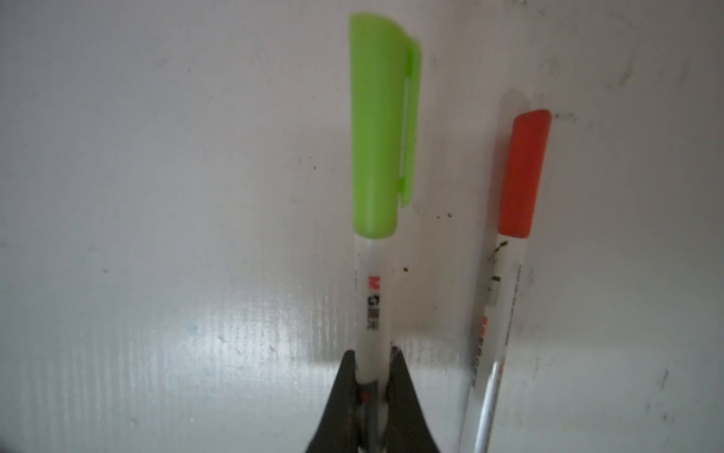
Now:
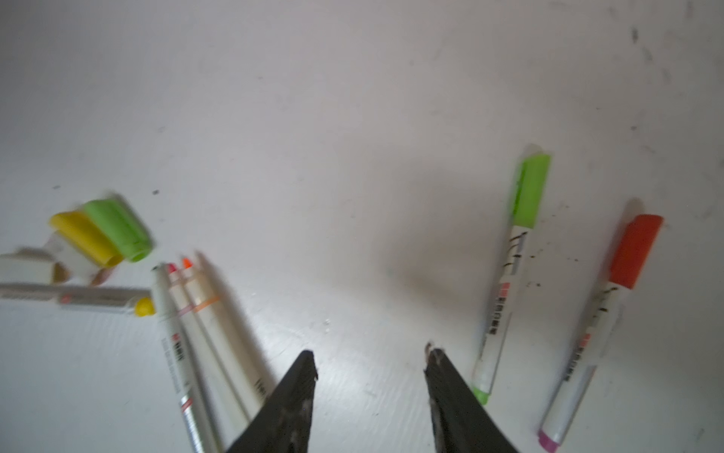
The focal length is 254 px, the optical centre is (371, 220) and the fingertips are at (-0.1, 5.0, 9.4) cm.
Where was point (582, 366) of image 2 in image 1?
[486, 368]
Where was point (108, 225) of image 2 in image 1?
out of view
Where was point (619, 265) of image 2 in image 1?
[506, 205]
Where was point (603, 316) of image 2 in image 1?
[498, 289]
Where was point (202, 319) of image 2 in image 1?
out of view
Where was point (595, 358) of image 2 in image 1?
[499, 349]
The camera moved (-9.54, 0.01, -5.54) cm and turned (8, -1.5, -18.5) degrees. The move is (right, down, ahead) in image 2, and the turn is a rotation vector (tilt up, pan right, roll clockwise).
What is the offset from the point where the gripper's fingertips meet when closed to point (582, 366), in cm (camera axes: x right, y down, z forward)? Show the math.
Match in image 1: (486, 368)
Lens distortion: small
Corrected for the turn = (486, 368) rotated by (-8, 1.5, 18.5) degrees = (441, 457)
Parallax in x = 441 - 582 = -141 px
Pixels from centre = 441 - 371 = 70 px
Depth = (focal length * move right - pixels from centre * move ahead) / parallax = (254 * (-9.54) - 70 * (-5.54)) / (-141) = (-2423.16 - (-387.8)) / (-141) = -2035.36 / (-141) = 14.4 cm
Right of the camera: about 12.0 cm
Down from the camera: about 7.8 cm
From the fingertips = (right, down, depth) - fingertips = (12.0, 7.8, 14.4) - (-0.1, 5.0, 9.4) = (12.1, 2.8, 5.0) cm
Would closing now pinch that exact spot? no
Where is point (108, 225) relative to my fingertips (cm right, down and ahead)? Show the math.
Match in image 1: out of view, so can't triangulate
Depth by eye: about 15.2 cm
Right of the camera = (x - centre x) * depth / focal length = (108 - 371) * 15.2 / 254 = -15.7 cm
Down from the camera = (y - centre y) * depth / focal length = (225 - 220) * 15.2 / 254 = 0.3 cm
From the fingertips = (right, down, depth) - fingertips = (-15.7, 0.3, 15.2) - (-0.1, 5.0, 9.4) = (-15.6, -4.7, 5.8) cm
Would closing now pinch that exact spot? no
